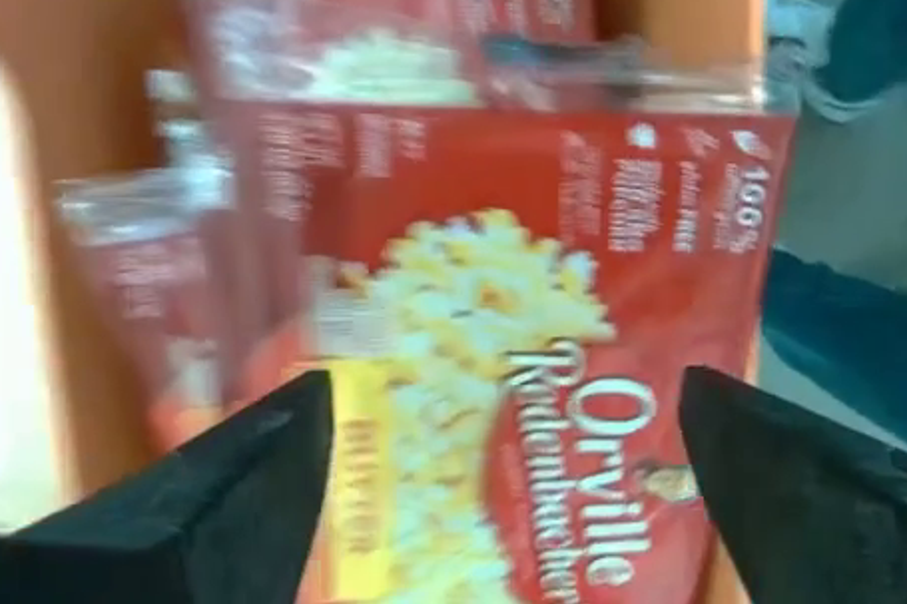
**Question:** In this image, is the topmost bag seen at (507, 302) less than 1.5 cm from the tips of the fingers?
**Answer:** No.

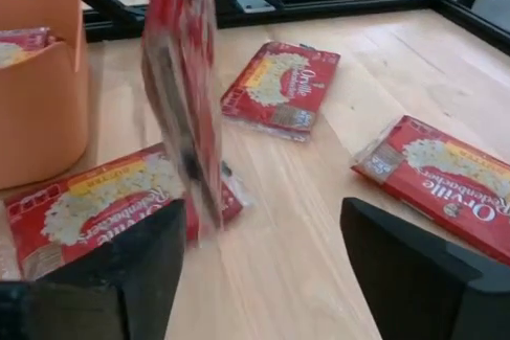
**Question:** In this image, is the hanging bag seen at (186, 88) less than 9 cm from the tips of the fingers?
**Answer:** Yes.

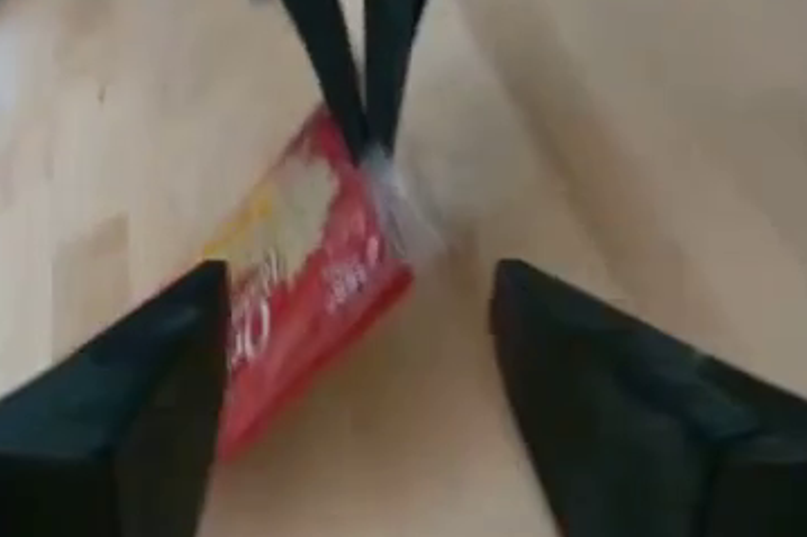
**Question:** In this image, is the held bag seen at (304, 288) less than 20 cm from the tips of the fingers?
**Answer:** Yes.

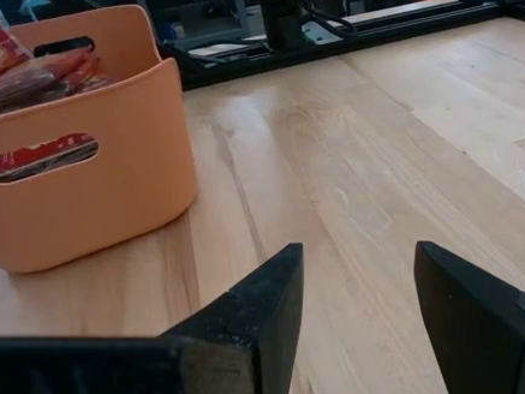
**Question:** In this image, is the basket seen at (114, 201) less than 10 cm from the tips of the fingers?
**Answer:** No.

